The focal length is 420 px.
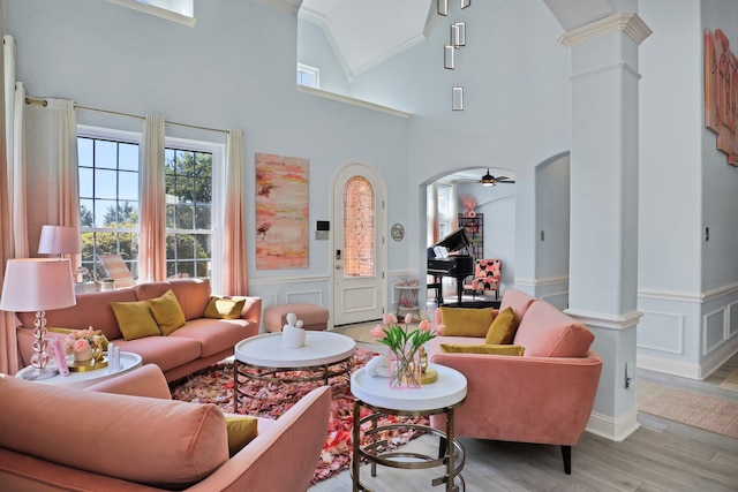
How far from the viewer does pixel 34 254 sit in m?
3.92

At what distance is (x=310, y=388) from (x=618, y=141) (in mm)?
3146

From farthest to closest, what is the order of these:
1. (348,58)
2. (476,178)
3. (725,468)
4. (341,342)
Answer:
(476,178)
(348,58)
(341,342)
(725,468)

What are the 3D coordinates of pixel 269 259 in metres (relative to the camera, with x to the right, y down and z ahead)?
(-1.31, 0.18, 5.48)

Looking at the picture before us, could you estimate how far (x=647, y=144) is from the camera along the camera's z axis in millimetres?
4457

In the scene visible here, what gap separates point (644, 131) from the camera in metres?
4.48

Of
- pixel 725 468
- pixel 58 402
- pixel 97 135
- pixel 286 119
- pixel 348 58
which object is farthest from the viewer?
pixel 348 58

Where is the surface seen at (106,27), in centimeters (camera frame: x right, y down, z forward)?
(-271, -226, 430)

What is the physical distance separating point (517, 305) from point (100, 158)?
175 inches

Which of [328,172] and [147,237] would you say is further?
[328,172]

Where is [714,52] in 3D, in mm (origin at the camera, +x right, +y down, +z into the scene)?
(3666, -2057, 4414)

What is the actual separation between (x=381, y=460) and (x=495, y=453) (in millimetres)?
972

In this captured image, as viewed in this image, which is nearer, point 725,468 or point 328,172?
point 725,468

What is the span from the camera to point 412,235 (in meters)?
6.92

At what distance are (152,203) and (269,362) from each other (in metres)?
2.58

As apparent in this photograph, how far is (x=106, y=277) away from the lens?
4.35 metres

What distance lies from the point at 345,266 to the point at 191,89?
10.1 feet

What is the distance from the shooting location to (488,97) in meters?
5.80

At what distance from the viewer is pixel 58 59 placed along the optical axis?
4020mm

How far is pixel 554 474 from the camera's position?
2422mm

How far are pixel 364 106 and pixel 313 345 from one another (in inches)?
165

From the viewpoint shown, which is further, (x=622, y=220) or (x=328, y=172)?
(x=328, y=172)

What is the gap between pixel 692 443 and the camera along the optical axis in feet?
9.22
